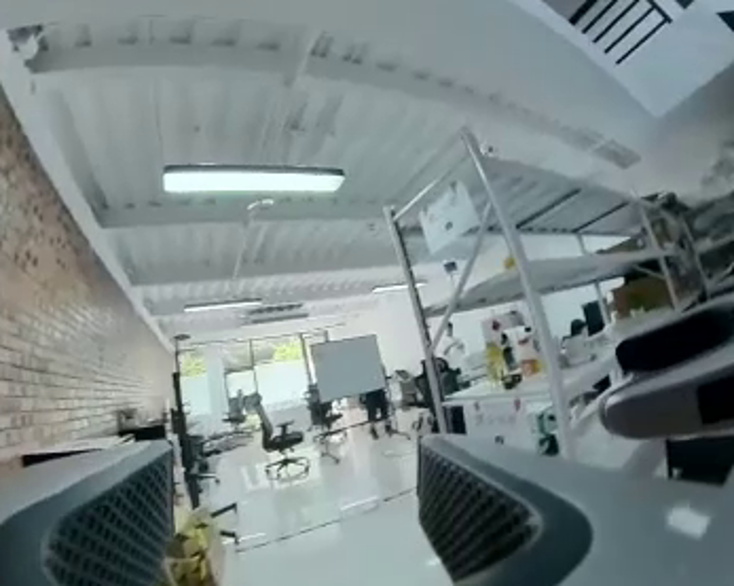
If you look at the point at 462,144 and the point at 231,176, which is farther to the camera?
the point at 462,144

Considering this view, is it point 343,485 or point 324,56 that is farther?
point 343,485

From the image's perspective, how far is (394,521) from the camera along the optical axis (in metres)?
2.278

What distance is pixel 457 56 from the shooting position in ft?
4.493

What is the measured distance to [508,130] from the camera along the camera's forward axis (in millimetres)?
2533

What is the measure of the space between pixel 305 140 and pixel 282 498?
11.205 ft

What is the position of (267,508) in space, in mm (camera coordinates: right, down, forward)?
(-884, 2147, 2729)

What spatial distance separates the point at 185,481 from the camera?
2.221 metres

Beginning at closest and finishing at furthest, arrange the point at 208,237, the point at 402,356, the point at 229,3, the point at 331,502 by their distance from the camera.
the point at 229,3
the point at 331,502
the point at 208,237
the point at 402,356

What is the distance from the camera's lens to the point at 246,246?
3498 mm

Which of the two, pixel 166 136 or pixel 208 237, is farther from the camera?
pixel 208 237

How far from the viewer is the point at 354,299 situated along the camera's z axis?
16.511ft

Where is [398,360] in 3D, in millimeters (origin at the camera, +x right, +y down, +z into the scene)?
(521, 1082, 5192)

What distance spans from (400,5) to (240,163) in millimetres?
1604

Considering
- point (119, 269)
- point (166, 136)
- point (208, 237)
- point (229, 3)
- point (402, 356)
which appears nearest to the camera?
point (229, 3)

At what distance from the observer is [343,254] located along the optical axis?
14.967ft

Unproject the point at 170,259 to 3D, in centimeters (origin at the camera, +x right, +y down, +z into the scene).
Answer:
(-229.6, -39.8, 330.4)

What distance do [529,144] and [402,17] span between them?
2.218 metres

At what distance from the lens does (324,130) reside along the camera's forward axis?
83.81 inches

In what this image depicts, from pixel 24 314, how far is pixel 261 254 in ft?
10.171

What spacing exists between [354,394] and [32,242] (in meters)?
4.303

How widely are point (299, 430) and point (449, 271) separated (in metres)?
3.701

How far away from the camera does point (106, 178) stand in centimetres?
177.4
